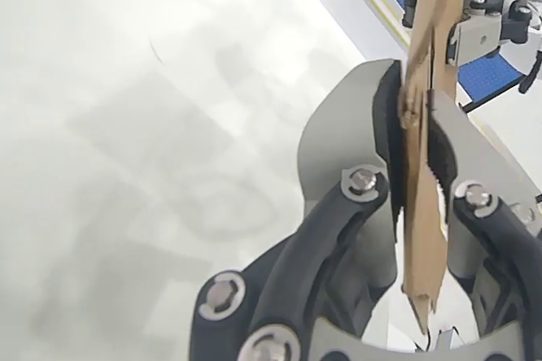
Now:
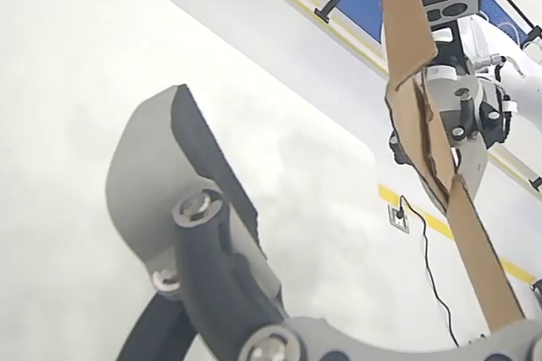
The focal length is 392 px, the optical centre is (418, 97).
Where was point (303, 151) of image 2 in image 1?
[328, 68]
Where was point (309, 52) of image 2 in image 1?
[343, 15]
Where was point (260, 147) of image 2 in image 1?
[288, 46]
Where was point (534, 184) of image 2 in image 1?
[535, 198]
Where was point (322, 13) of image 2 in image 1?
out of view
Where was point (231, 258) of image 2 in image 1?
on the gripper
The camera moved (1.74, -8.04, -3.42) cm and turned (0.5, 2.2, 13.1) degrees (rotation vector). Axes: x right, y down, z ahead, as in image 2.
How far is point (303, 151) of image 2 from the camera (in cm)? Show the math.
Match in image 1: (328, 68)
Lens distortion: small
Without the rotation = (328, 68) rotated by (-0.5, -2.2, -13.1) degrees = (308, 94)
Parallax in y = 94 - 151 = -57 px
Pixels from centre = 94 - 97 = -3 px
Depth = (focal length * move down - pixels from centre * move ahead) / parallax = (392 * (-8.04) - (-3) * (-3.42)) / (-57) = (-3151.68 - 10.26) / (-57) = -3161.94 / (-57) = 55.5 cm
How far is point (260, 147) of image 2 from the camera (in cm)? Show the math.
Match in image 1: (288, 46)
Lens distortion: small
Without the rotation = (288, 46) rotated by (-0.5, -2.2, -13.1) degrees = (263, 82)
Parallax in y = 82 - 147 = -65 px
Pixels from centre = 82 - 97 = -15 px
Depth = (focal length * move down - pixels from centre * move ahead) / parallax = (392 * (-8.04) - (-15) * (-3.42)) / (-65) = (-3151.68 - 51.3) / (-65) = -3202.98 / (-65) = 49.3 cm
